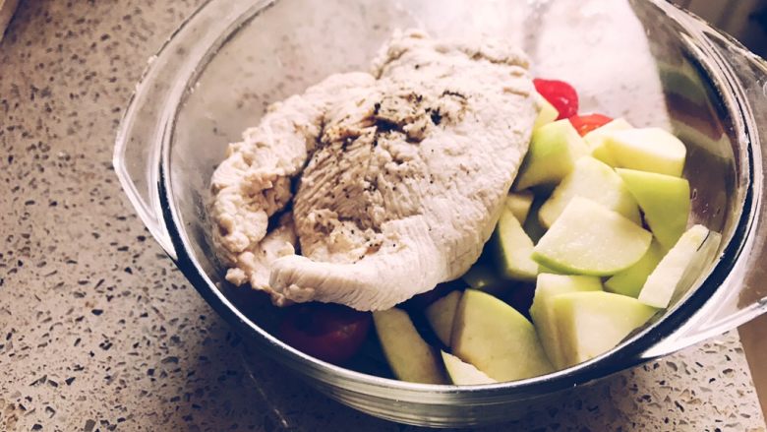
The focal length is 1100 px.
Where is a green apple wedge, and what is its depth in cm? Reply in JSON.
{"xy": [591, 241], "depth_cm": 38.9}
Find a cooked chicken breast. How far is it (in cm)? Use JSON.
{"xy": [380, 175], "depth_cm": 39.9}
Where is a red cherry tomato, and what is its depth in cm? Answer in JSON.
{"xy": [325, 331], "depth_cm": 38.8}
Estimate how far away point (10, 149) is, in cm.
47.9
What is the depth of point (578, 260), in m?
0.386
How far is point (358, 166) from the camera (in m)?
0.404
